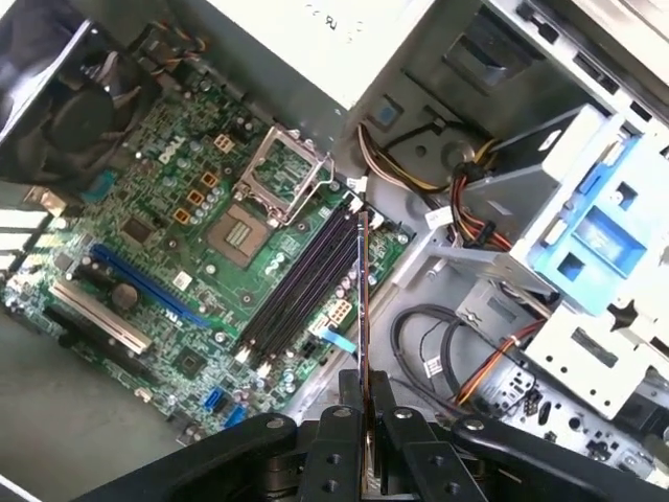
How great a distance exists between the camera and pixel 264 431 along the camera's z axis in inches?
4.03

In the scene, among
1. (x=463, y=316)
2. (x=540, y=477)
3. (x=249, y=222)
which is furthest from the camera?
(x=249, y=222)

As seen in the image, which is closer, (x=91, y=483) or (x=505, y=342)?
(x=91, y=483)

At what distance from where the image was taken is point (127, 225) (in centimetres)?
33.4

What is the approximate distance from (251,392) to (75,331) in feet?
0.49

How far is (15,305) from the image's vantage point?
33.0 cm

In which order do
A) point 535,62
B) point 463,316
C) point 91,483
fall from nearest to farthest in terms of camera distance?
1. point 535,62
2. point 91,483
3. point 463,316

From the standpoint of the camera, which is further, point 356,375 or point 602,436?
point 602,436

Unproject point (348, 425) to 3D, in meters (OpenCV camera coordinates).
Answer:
(0.003, 0.044, 0.108)

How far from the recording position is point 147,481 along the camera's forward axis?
0.08 meters

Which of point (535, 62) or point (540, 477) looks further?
point (535, 62)

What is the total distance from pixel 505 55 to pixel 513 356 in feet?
0.70

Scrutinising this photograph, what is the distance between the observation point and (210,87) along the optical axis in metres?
0.33

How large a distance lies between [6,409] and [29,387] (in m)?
0.03

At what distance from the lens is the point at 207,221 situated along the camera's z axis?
0.34 m

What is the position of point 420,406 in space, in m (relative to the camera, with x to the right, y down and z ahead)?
(0.076, 0.134, 0.368)

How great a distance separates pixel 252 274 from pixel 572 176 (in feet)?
0.79

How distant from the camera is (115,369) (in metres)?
0.34

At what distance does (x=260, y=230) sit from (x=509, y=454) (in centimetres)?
27.4

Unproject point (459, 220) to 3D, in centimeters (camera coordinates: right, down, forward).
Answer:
(9.6, -2.8, 32.1)

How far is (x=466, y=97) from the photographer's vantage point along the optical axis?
0.32m

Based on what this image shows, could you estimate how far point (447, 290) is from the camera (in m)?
0.37

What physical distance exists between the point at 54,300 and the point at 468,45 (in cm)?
35.3
